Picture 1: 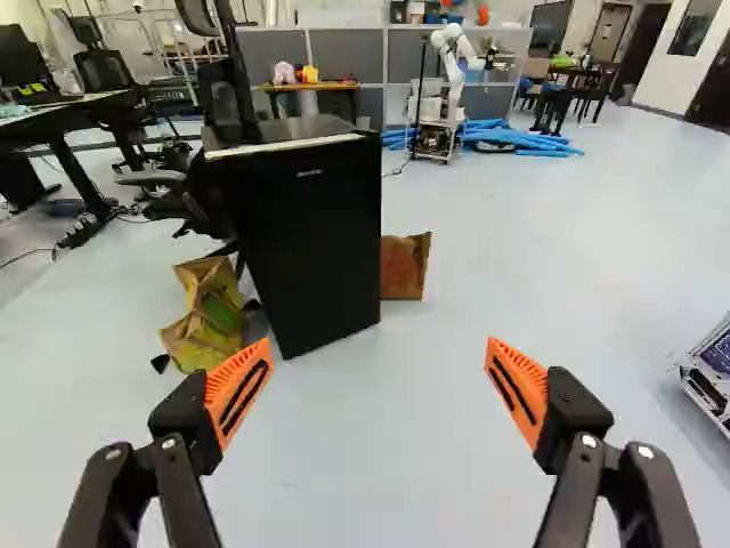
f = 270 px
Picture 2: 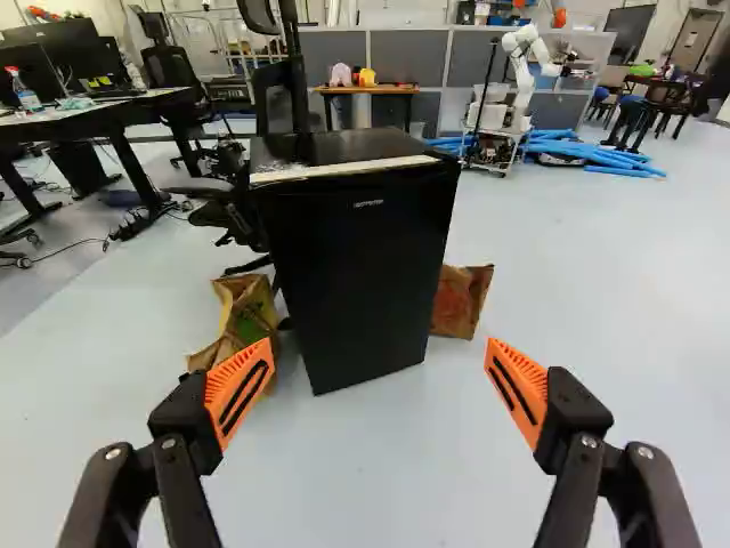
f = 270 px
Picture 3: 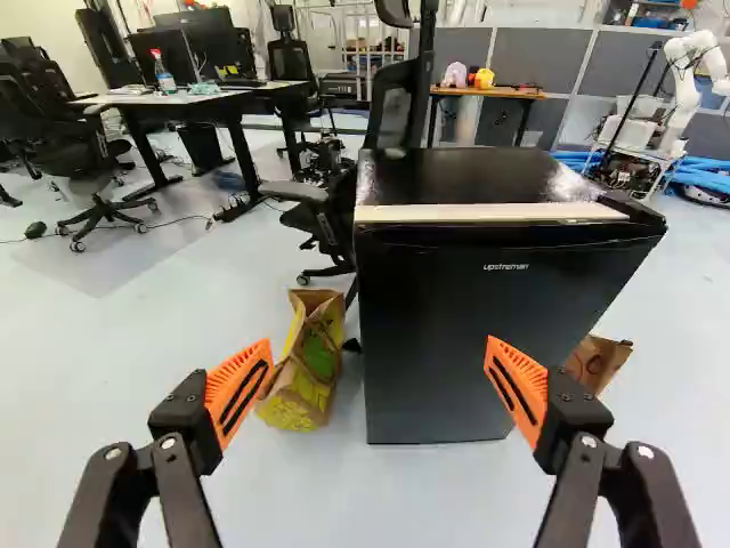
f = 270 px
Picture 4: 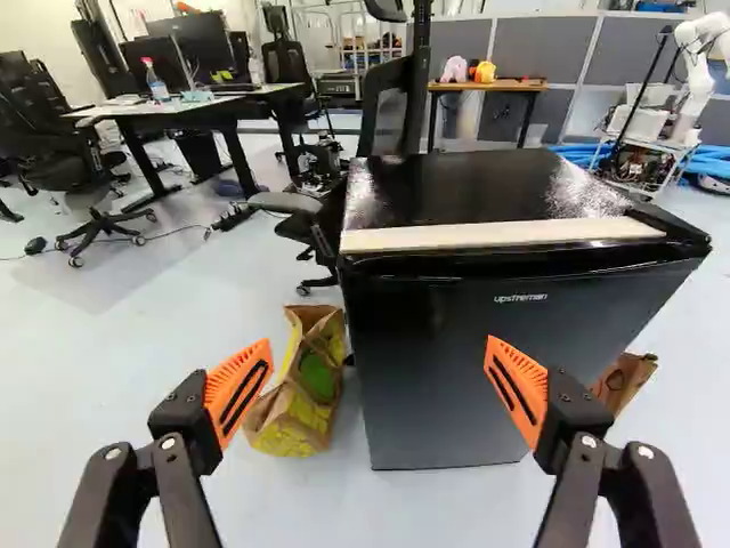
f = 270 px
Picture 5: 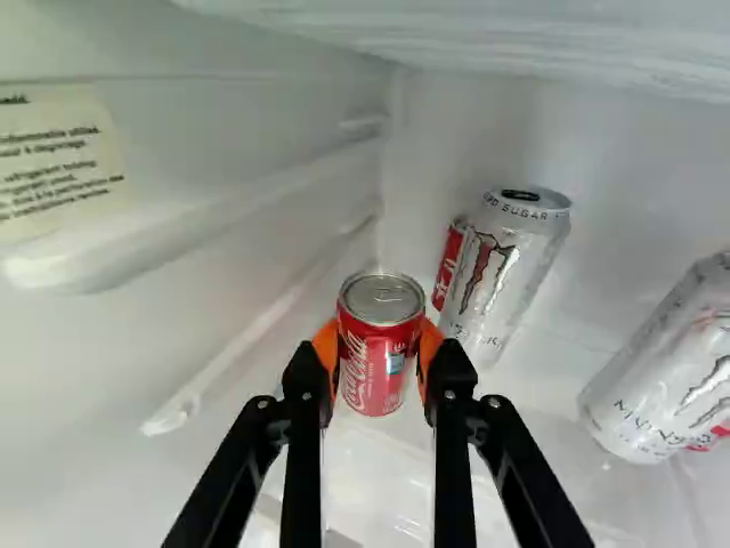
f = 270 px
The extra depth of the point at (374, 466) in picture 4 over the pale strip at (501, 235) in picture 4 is 46.1 centimetres.
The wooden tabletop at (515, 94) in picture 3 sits 224.1 centimetres from the camera.
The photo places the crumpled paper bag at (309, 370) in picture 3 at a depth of 90.6 centimetres.
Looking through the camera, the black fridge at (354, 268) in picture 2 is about 69.9 centimetres away.
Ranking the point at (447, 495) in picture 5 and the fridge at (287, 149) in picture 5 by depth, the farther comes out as the fridge at (287, 149) in picture 5.
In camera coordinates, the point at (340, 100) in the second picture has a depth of 315.8 centimetres.
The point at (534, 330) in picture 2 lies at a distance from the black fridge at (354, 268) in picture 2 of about 99.8 centimetres.
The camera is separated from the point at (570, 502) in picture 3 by 8.4 centimetres.
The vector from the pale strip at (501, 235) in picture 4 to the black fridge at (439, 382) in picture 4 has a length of 28.0 centimetres.
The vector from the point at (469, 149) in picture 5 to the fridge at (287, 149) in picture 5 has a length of 17.0 centimetres.
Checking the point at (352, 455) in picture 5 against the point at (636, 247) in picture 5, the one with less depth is the point at (636, 247) in picture 5.
